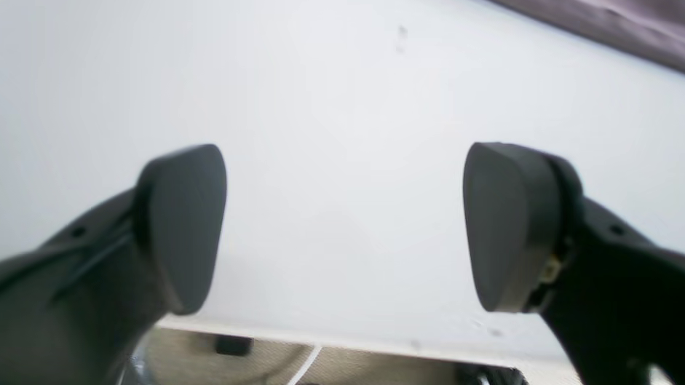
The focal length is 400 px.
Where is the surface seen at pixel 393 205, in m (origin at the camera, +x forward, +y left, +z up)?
(0.210, -0.027, -0.007)

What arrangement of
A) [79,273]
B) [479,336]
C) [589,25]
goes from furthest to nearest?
1. [589,25]
2. [479,336]
3. [79,273]

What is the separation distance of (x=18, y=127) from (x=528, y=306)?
0.326 m

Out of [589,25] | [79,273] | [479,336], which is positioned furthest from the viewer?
[589,25]

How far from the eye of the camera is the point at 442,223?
20.2cm

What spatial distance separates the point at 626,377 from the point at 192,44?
0.300m

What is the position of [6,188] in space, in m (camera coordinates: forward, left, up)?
(0.250, 0.208, 0.003)

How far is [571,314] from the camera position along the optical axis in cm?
7.5

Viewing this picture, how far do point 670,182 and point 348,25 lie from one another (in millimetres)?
213

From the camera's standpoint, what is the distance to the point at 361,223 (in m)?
0.208

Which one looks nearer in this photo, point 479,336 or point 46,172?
point 479,336

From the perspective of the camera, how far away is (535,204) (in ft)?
0.239

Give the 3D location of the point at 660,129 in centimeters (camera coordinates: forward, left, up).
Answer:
(21.2, -17.6, 3.5)

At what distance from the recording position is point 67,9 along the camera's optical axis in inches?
12.63

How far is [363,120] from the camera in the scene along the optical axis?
0.237 m

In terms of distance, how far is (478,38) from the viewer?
0.255 m

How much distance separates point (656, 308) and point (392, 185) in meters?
0.160

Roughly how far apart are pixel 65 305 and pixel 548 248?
84 mm

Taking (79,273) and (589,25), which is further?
(589,25)

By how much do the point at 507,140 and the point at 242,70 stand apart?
0.570 ft

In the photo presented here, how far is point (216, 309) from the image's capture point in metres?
0.198

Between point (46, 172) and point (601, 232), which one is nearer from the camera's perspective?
point (601, 232)

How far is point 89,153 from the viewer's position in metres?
0.252
